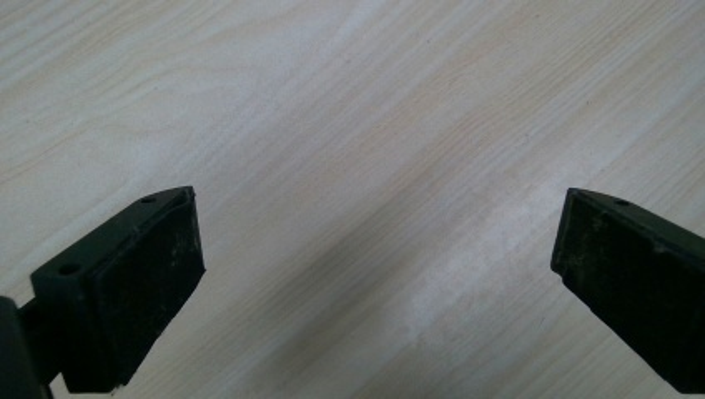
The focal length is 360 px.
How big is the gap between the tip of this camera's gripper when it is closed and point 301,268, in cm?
5.6

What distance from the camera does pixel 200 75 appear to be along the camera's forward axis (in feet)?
0.504

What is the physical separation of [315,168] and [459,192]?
0.064 m

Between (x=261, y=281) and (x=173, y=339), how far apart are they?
0.135ft

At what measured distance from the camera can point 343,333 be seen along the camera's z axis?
149 mm

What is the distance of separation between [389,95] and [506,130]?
0.181ft

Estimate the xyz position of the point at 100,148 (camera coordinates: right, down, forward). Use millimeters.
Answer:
(-104, -21, 148)

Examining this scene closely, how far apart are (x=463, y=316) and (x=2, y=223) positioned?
190 millimetres

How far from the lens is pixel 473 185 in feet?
0.522

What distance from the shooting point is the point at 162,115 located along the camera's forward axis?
151mm

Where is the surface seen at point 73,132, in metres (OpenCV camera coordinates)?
(-0.115, -0.028, 0.147)

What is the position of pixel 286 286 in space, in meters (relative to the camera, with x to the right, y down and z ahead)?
(-0.027, 0.036, 0.149)

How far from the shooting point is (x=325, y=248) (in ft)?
0.496

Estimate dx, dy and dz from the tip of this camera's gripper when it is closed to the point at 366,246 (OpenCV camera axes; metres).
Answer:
(-0.004, 0.018, 0.041)

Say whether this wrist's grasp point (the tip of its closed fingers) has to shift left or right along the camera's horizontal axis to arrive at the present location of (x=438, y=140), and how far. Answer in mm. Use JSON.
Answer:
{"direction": "right", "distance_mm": 28}

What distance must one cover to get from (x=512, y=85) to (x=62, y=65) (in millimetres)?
196

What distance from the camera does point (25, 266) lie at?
0.141 m

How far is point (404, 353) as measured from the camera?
0.491 ft

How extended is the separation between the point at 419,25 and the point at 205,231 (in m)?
0.131

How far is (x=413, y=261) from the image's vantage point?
0.154 meters

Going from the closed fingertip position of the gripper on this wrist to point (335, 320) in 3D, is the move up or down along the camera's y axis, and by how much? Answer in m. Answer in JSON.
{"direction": "down", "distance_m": 0.048}

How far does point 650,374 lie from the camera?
0.157 metres
